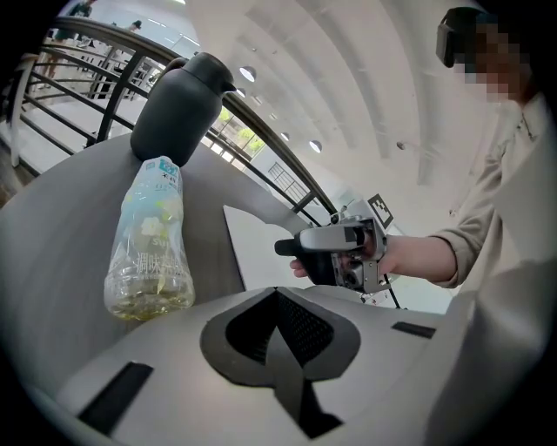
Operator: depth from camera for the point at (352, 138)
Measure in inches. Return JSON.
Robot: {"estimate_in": 157.8}
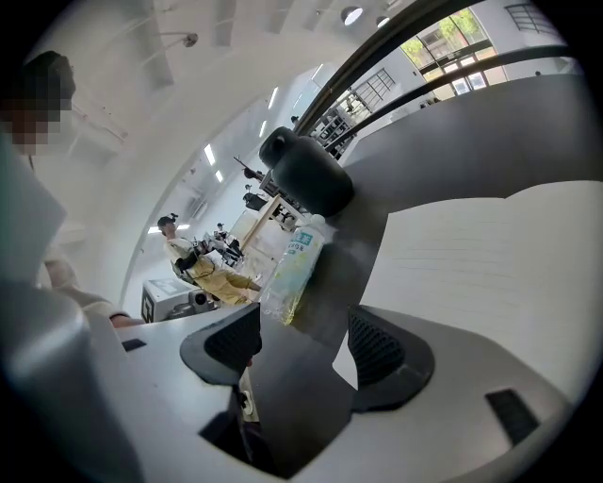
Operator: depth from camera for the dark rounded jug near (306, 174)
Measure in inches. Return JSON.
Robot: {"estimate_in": 10.9}
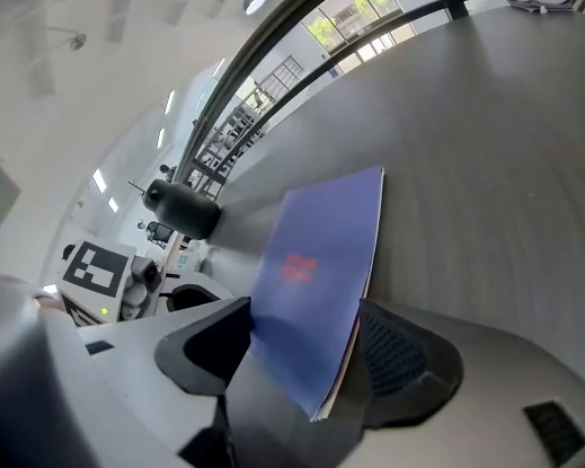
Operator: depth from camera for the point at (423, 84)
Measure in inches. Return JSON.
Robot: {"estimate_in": 5.7}
